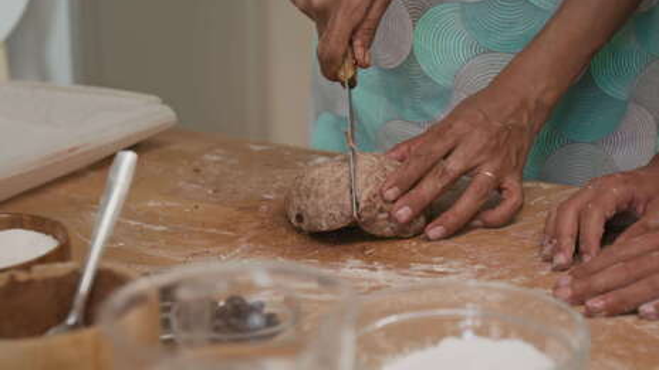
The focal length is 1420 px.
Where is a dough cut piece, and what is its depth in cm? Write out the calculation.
Position in the image: (334, 197)
Edges: (289, 193), (425, 219)
Apparent size = √((425 - 289)² + (219 - 193)²) = 138 px
True size ≈ 13.5 cm
Depth = focal length · true size / apparent size = 1420 · 13.5 / 138 = 138.9 cm
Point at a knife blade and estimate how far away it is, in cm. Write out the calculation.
Position in the image: (350, 128)
Edges: (348, 53), (355, 219)
Apparent size = √((355 - 348)² + (219 - 53)²) = 166 px
True size ≈ 16.8 cm
Depth = focal length · true size / apparent size = 1420 · 16.8 / 166 = 143.7 cm
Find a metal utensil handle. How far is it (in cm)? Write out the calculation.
Position in the image: (104, 226)
Edges: (73, 322), (128, 150)
Apparent size = √((128 - 73)² + (322 - 150)²) = 181 px
True size ≈ 13.4 cm
Depth = focal length · true size / apparent size = 1420 · 13.4 / 181 = 105.1 cm
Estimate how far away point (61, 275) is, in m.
1.010
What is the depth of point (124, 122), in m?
1.592
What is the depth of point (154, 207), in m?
1.446
